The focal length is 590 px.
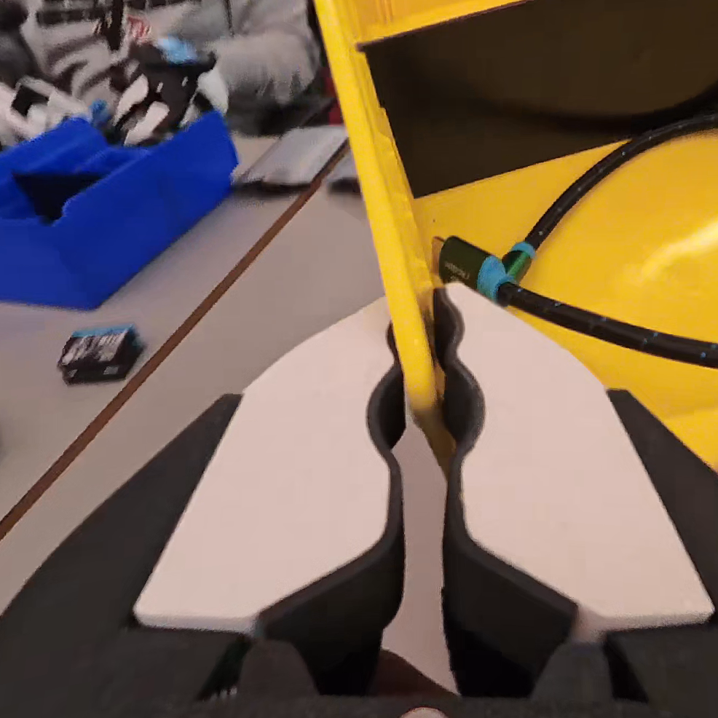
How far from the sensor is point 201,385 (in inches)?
18.71

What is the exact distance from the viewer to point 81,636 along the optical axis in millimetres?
66

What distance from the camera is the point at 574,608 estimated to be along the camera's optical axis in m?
0.062

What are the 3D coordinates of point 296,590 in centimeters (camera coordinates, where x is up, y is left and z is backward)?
(-2.5, 0.6, -6.8)

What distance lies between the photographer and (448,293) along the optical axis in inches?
4.67

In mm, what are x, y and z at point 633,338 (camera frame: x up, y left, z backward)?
(6, -75, -148)

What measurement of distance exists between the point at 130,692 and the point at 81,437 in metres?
0.453

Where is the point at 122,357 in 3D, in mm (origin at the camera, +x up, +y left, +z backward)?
(4, 187, -513)

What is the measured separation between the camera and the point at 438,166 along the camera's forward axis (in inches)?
9.15

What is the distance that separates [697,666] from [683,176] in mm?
216

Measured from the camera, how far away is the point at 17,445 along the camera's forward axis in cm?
48.2

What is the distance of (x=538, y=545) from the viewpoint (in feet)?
0.225

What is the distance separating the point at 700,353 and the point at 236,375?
0.380 m

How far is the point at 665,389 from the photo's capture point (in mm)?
182

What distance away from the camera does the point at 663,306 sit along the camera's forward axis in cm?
19.7
